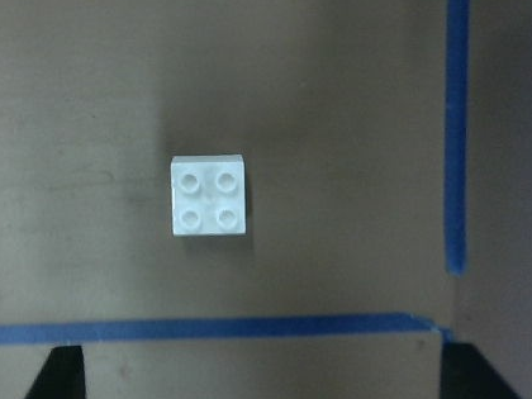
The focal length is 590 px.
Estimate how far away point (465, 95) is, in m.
0.267
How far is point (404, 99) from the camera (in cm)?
26.8
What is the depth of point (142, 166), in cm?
27.2
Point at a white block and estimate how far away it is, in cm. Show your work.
Position in the image: (207, 181)
Edges: (207, 156), (209, 235)
Apparent span = √((209 − 207)² + (235 − 156)²) = 79 px
Actual span ≈ 3.4 cm
Distance from the camera = focal length × actual span ÷ apparent span = 590 × 3.4 ÷ 79 = 25.4 cm
